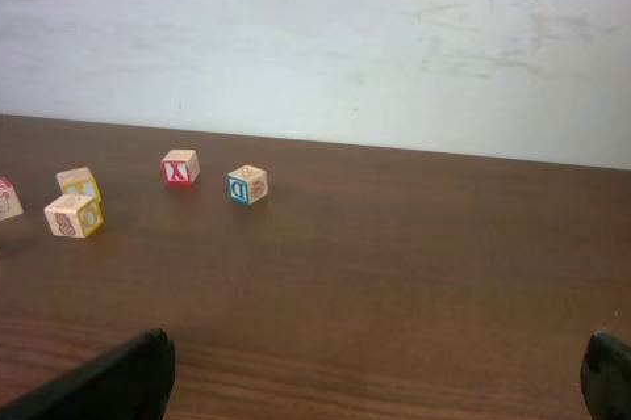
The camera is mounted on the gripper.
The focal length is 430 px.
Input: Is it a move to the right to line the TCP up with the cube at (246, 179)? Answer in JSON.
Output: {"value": false}
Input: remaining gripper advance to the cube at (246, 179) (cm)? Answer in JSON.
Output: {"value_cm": 35.0}
